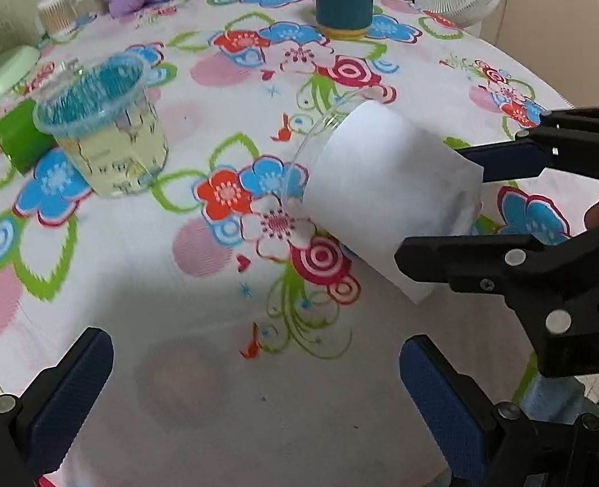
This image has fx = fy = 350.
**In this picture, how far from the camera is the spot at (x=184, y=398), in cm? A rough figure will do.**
14cm

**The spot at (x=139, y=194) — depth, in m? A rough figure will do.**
0.20m

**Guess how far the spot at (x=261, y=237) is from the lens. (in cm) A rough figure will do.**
19cm

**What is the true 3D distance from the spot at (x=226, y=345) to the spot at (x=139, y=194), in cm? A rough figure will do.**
12cm

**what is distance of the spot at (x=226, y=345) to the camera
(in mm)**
157mm

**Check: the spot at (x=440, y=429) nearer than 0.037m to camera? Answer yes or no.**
no

